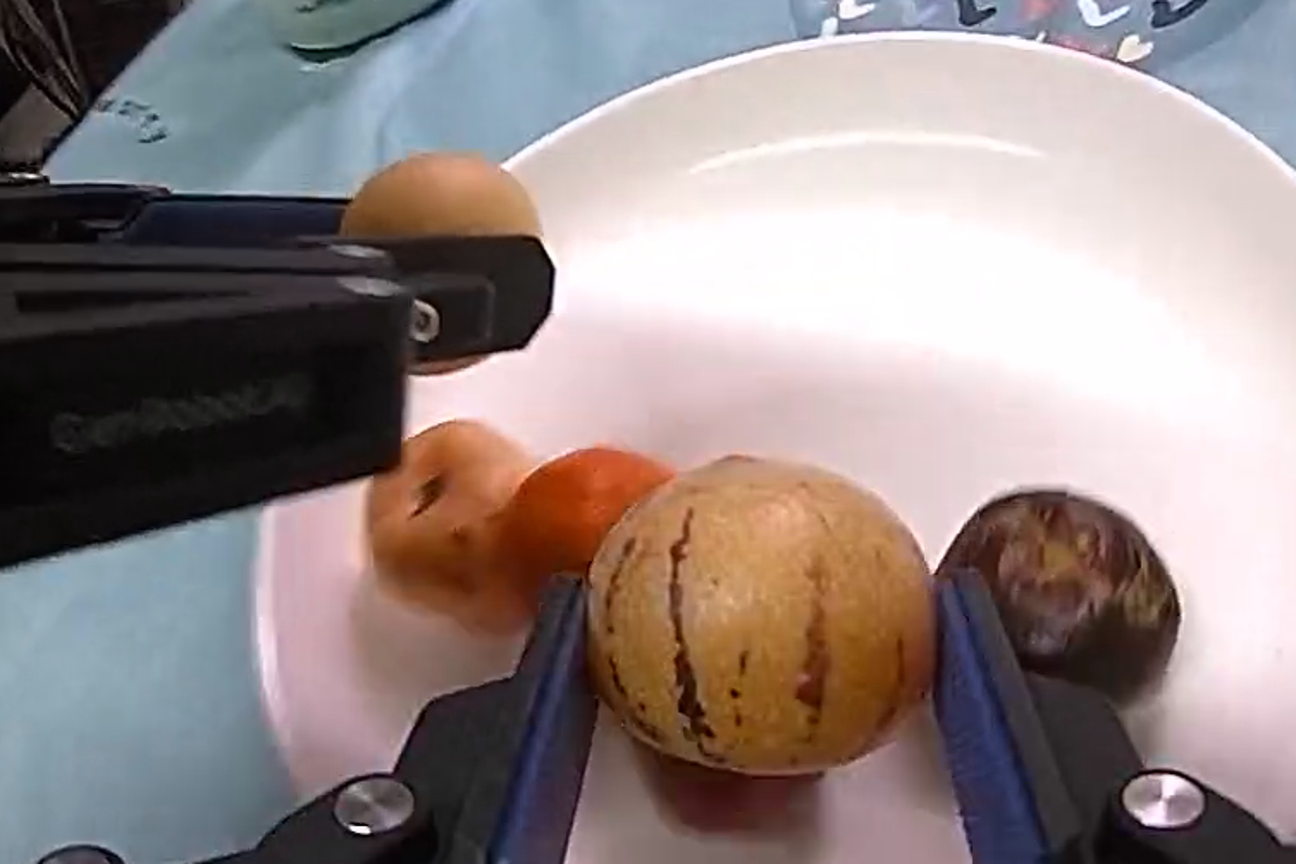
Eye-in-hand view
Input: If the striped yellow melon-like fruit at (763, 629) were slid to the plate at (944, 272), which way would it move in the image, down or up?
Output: up
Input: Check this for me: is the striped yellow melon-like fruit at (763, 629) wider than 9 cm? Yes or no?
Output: no
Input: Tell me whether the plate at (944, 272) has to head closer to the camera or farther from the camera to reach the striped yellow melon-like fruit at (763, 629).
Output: closer
